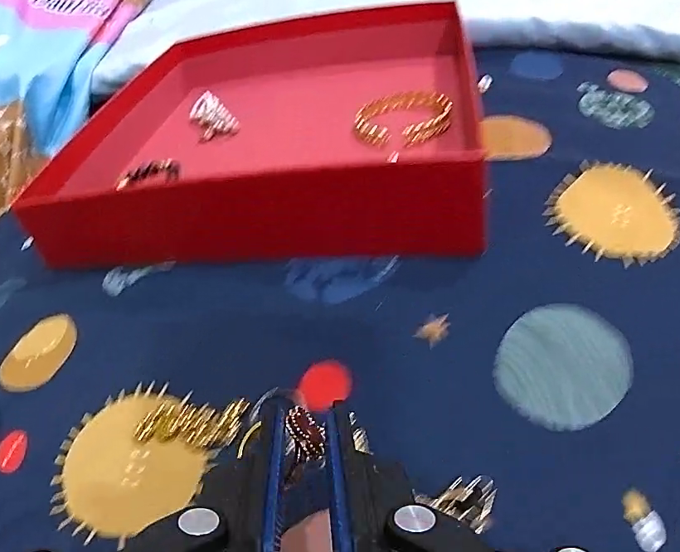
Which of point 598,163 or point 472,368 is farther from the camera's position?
point 598,163

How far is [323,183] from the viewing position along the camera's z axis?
0.644ft

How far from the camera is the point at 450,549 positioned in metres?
0.07

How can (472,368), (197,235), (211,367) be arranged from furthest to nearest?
(197,235) → (211,367) → (472,368)

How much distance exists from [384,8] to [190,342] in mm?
293

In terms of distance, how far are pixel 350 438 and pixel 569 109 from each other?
277 millimetres

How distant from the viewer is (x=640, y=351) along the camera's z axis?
166 millimetres

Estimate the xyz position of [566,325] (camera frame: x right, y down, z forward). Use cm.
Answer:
(8.6, 1.8, 18.0)

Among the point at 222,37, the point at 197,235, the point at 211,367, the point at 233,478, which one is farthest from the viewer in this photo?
the point at 222,37

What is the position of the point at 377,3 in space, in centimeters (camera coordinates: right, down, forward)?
(3.7, -24.2, 41.2)

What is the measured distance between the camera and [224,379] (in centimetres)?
19.3

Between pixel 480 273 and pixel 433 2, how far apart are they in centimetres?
24.9

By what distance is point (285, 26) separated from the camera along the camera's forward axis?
37.7cm

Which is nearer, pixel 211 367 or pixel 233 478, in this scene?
pixel 233 478

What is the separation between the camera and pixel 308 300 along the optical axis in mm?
212

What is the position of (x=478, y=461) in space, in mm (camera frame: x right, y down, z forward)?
(45, 58, 152)

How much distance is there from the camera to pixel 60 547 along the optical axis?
147 millimetres

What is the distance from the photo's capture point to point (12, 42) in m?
0.44

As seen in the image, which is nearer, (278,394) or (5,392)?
(278,394)

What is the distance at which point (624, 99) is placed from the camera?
0.972 feet

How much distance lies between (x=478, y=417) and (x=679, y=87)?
31.5 cm

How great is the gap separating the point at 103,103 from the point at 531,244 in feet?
1.44

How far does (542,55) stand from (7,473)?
1.413 feet
